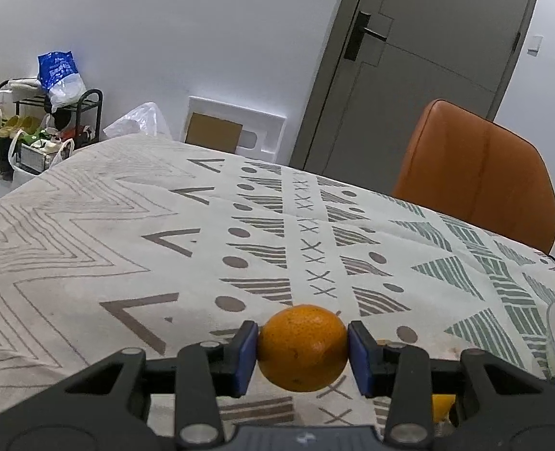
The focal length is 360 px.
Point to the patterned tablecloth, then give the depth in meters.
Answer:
[115, 236], 0.246 meters

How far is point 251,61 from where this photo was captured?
147.5 centimetres

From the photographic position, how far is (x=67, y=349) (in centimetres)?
15.4

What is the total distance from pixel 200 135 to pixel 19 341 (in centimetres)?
153.1

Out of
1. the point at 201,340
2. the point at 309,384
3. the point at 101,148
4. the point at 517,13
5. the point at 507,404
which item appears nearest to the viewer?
the point at 507,404

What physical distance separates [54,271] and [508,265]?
465mm

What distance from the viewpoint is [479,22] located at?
1.279 meters

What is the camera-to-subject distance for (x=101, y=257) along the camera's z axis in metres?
0.222

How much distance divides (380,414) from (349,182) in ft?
5.195

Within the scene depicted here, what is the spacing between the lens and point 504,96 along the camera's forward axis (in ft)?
4.641

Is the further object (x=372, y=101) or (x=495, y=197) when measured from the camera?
(x=372, y=101)

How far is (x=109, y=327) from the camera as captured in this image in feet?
0.574

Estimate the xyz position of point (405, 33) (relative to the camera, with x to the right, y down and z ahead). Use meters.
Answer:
(0.550, -0.865, 1.357)

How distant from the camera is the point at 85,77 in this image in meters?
1.511

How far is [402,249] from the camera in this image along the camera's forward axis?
34.0 centimetres

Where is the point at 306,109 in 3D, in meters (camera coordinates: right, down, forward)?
(0.127, -0.523, 1.560)

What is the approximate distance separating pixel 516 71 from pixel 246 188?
1.665 m

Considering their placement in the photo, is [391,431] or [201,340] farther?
[201,340]
